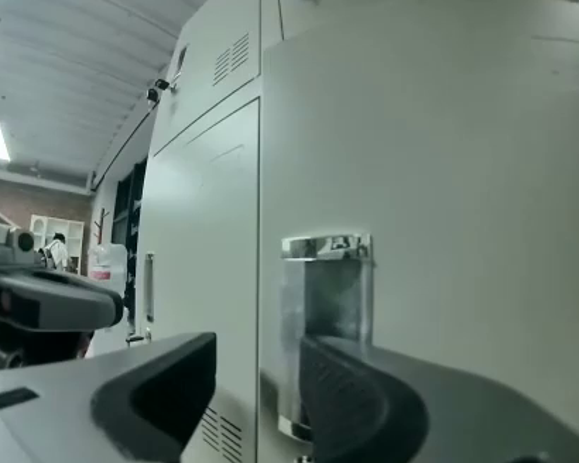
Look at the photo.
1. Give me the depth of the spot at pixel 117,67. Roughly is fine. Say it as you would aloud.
One hundred twenty-four centimetres.
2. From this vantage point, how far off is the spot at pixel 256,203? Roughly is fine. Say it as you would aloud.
Seventeen centimetres.
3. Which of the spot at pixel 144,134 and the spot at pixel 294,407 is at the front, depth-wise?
The spot at pixel 294,407.
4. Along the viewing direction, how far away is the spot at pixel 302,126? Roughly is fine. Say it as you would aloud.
Fifteen centimetres.
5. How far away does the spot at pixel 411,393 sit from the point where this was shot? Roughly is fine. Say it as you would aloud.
Five centimetres.
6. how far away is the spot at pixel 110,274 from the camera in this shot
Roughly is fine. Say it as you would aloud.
One hundred twenty-one centimetres.
